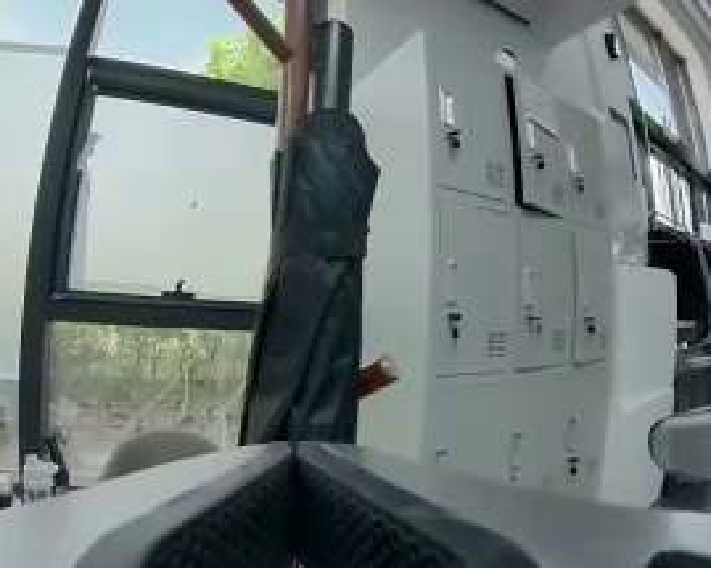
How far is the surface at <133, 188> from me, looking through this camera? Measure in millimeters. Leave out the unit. 1203
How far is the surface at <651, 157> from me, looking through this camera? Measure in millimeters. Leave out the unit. 3288
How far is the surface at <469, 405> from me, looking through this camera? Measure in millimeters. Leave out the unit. 964
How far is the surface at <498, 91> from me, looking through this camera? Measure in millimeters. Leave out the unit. 1085
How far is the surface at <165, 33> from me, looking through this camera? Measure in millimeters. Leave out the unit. 1284
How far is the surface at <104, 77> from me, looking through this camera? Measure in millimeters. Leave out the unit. 1100
